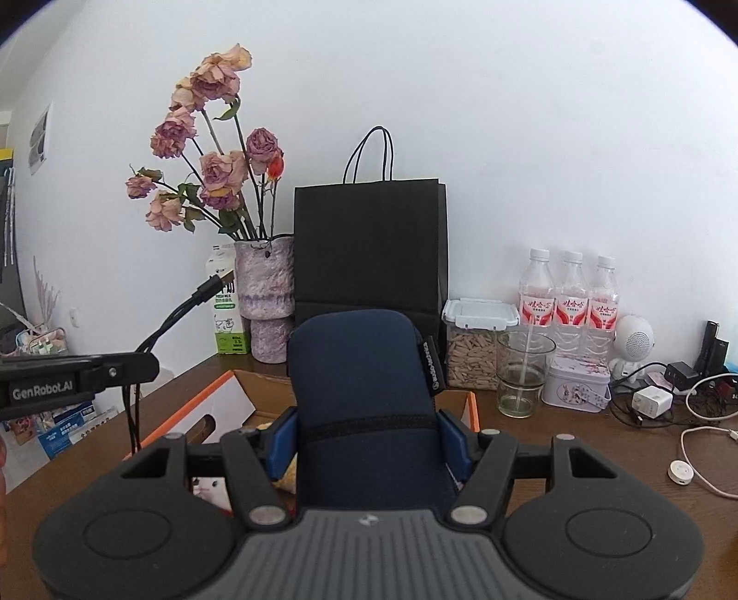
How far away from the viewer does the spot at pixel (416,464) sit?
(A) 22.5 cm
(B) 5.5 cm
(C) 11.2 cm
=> C
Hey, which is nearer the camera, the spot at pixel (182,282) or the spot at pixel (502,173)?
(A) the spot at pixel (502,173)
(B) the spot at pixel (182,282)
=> A
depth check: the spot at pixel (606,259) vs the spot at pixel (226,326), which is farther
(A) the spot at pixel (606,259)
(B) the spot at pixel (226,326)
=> B
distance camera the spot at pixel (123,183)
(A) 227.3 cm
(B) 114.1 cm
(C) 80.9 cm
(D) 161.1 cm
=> C
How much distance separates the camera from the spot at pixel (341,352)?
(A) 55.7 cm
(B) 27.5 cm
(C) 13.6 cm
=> C
